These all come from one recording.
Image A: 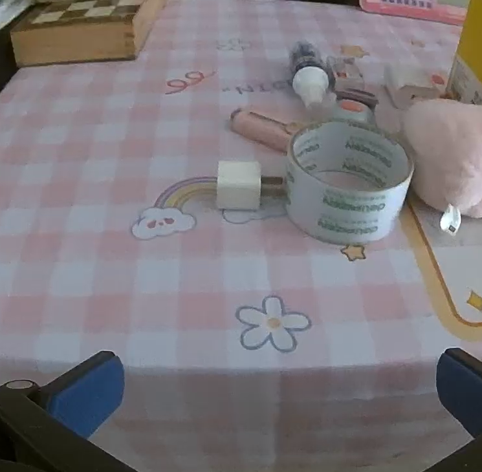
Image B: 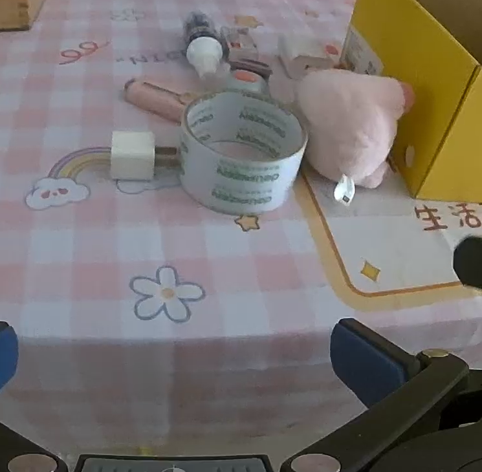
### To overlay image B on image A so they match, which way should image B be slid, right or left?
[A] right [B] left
[A] right

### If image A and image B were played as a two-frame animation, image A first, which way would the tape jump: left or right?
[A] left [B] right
[A] left

